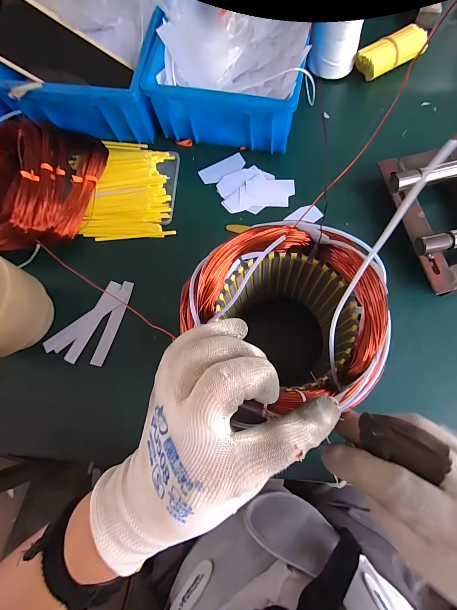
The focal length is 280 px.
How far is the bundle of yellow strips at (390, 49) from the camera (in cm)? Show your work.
Edge pixels: (356, 69), (427, 32)
Physical span ≈ 13.0 cm
Span in the image = √((427 - 356)² + (69 - 32)²) = 80 px
Depth = focal length · physical span / span in the image = 280 · 13.0 / 80 = 45.5 cm
